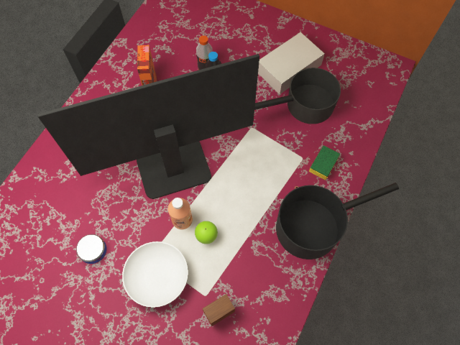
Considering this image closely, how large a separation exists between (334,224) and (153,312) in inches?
23.96

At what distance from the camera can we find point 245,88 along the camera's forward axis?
1224 millimetres

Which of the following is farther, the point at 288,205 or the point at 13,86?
the point at 13,86

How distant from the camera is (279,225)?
1334mm

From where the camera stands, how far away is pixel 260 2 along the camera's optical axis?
1816 mm

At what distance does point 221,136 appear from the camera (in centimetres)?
156.5

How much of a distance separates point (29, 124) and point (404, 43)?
2.067 metres

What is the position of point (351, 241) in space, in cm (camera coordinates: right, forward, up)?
(62.8, 237.7, -36.0)

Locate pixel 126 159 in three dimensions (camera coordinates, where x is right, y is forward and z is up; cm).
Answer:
(-30.4, 134.9, 3.9)

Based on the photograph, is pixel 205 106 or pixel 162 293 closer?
pixel 205 106

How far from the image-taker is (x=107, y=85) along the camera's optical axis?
5.412 ft

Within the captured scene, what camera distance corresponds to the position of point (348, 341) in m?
2.176

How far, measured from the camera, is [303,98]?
5.334ft

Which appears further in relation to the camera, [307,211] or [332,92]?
[332,92]

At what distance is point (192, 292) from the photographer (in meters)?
1.349

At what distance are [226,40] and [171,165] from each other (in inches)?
23.53

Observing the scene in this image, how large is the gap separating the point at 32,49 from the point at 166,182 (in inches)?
75.63

